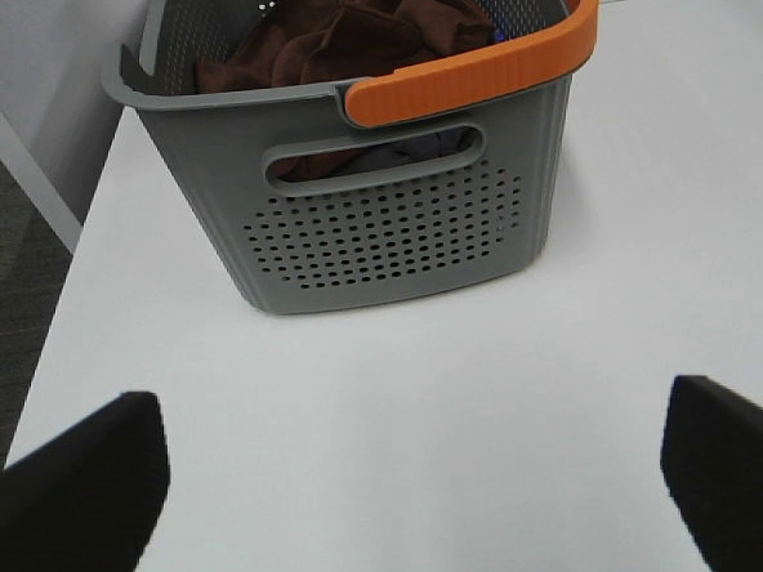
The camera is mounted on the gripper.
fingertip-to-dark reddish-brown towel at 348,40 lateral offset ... Left by 4.0 cm.
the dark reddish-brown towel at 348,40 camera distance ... 47.8 cm.
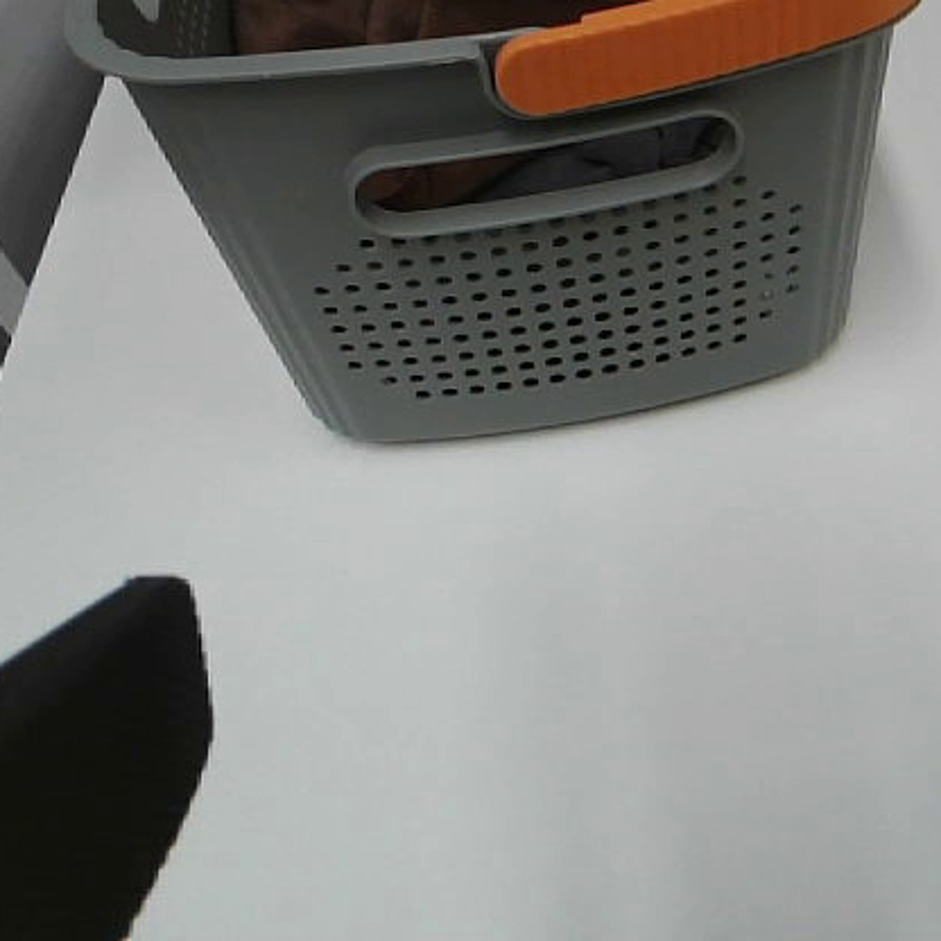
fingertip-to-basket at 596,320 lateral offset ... Left by 0.9 cm.
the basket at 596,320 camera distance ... 40.1 cm.
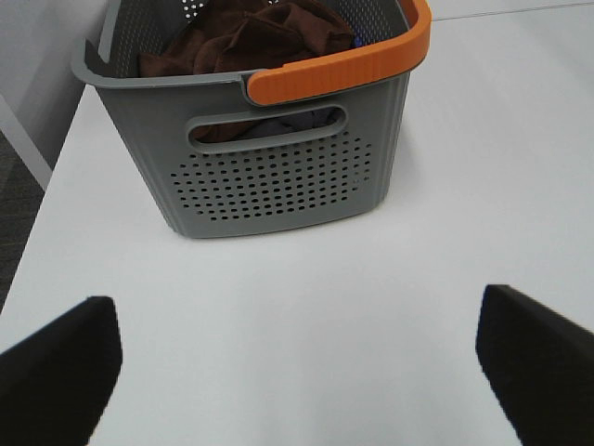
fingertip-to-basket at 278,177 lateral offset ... Left by 1.0 cm.
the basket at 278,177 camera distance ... 38.5 cm.
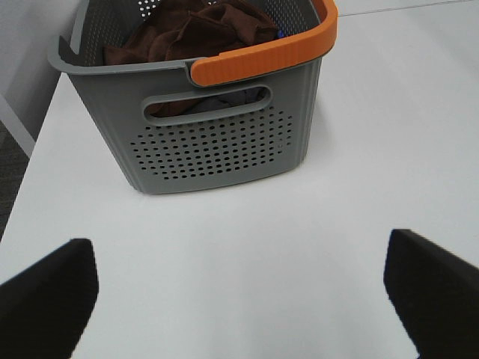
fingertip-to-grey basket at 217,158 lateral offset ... Left by 1.9 cm.
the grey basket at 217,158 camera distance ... 40.4 cm.
